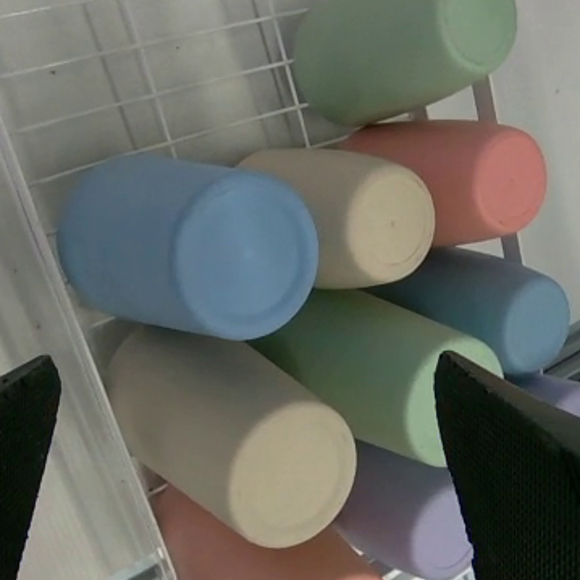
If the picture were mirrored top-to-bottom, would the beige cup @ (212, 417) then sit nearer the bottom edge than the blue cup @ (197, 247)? no
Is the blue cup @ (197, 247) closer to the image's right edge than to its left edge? no
